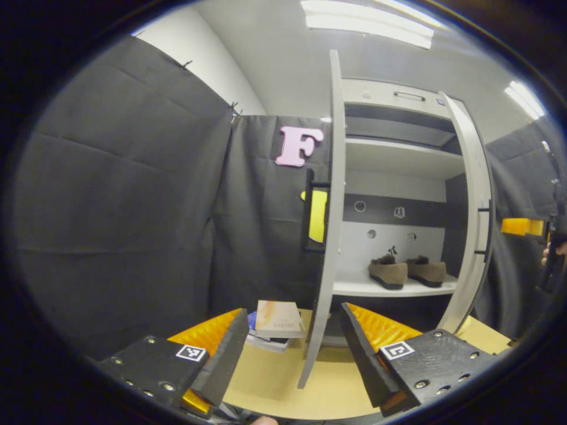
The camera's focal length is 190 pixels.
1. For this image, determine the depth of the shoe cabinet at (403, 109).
17.4 in from the camera.
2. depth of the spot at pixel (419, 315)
20.1 in or so.
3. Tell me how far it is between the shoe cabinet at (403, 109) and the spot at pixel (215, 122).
roughly 47.4 in
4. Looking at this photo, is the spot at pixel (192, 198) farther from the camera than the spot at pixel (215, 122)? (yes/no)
no
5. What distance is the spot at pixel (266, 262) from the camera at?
Maybe 43.9 in.
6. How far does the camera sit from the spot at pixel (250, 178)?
About 47.3 in from the camera.
